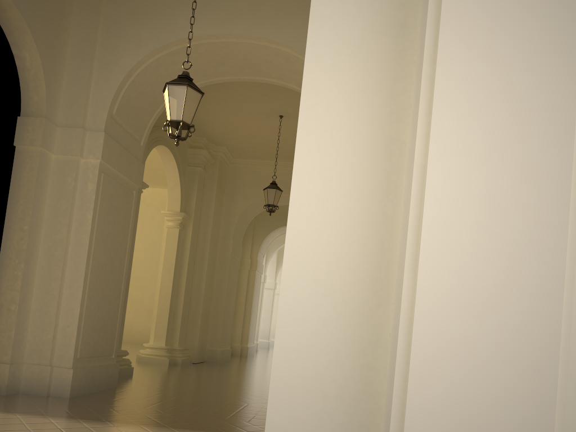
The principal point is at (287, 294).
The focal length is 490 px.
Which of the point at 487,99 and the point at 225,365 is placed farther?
the point at 225,365

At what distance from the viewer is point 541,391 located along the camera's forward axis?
1.87 m

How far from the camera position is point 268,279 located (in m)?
29.4

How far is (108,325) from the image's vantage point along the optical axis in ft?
27.0

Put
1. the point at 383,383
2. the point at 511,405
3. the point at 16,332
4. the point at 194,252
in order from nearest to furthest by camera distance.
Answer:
the point at 511,405, the point at 383,383, the point at 16,332, the point at 194,252

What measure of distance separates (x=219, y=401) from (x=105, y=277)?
2768 millimetres

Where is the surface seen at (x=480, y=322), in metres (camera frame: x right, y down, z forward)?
(0.75, 0.11, 1.91)

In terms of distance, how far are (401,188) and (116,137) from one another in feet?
22.0

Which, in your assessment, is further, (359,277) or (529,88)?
(359,277)

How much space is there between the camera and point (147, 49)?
296 inches

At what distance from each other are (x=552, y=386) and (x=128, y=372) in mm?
9684

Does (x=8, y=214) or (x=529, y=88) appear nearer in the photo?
(x=529, y=88)

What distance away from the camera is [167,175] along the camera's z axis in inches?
535

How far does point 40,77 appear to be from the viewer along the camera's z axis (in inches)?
279

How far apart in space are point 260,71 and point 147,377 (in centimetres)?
639

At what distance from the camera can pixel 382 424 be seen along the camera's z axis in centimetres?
228

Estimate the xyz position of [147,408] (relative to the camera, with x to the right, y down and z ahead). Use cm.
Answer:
(-201, 163, 706)

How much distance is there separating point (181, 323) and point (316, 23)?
12.3 m

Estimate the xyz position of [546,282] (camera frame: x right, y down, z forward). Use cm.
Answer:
(99, -5, 190)

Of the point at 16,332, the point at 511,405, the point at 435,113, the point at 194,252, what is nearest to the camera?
the point at 511,405

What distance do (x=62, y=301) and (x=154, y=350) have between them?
6.47 m

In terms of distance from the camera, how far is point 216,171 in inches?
595

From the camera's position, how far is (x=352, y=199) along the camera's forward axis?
2410mm
